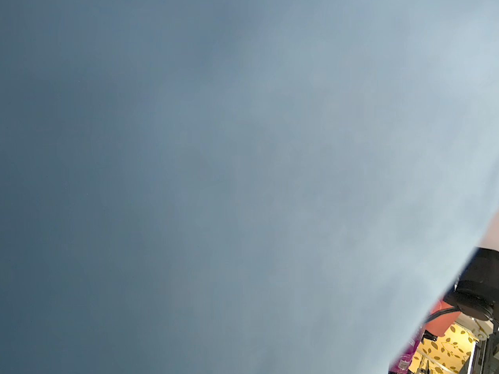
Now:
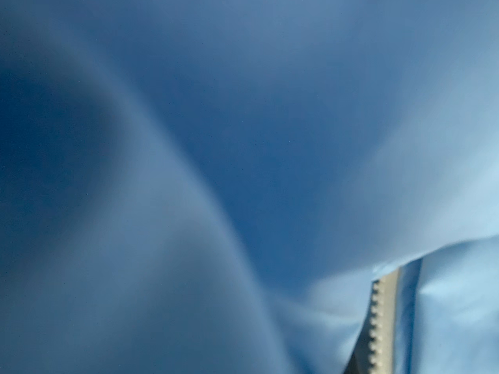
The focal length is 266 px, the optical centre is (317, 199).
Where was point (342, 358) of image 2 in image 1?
moved
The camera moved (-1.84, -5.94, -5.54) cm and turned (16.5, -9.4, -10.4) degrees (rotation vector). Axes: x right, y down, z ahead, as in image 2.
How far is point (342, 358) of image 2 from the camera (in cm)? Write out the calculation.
Same point in image 1: it moved, so can't triangulate
Depth by eye ≈ 7.9 cm
